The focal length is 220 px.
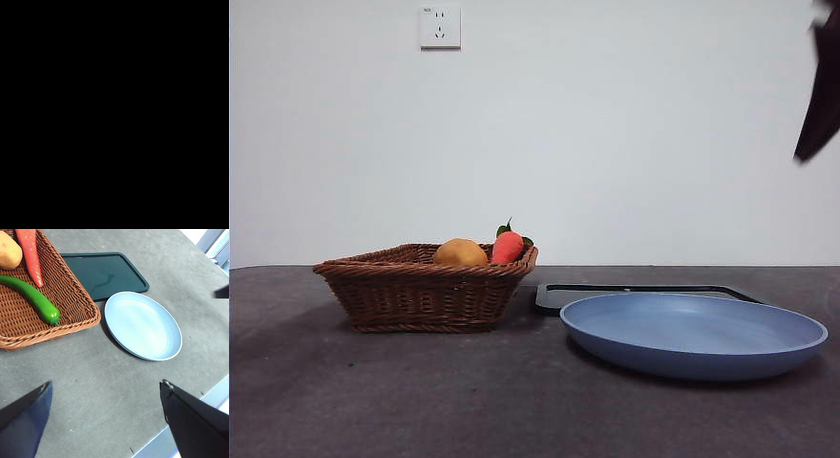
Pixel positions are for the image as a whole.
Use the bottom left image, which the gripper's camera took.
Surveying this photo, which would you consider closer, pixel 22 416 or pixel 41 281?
pixel 22 416

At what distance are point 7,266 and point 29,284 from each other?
5.0cm

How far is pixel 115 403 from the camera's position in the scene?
1.231 ft

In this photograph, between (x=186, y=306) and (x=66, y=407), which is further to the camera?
(x=186, y=306)

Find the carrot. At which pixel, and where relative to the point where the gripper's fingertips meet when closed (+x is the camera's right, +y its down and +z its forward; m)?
(29, 255), offset (-0.164, -0.204, 0.303)

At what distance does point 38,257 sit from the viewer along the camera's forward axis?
459mm

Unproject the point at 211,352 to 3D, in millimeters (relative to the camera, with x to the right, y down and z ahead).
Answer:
(254, 23, 581)

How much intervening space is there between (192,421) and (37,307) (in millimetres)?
347

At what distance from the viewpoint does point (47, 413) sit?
11.8 centimetres

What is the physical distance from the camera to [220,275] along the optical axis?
36.49 inches

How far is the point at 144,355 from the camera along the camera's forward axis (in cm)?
45.5

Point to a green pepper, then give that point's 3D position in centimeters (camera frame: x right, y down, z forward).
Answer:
(23, 292), at (-16.6, -9.3, 39.1)

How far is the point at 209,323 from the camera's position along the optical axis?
66.3 cm

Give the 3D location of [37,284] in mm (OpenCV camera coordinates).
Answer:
(-154, -117, 430)

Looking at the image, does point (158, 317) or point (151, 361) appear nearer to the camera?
point (151, 361)

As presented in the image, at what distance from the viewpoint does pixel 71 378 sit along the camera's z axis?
1.202 ft

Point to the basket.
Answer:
(80, 322)

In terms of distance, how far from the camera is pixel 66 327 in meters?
0.341

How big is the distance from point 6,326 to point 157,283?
0.469 meters

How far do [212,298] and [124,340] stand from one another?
460 millimetres
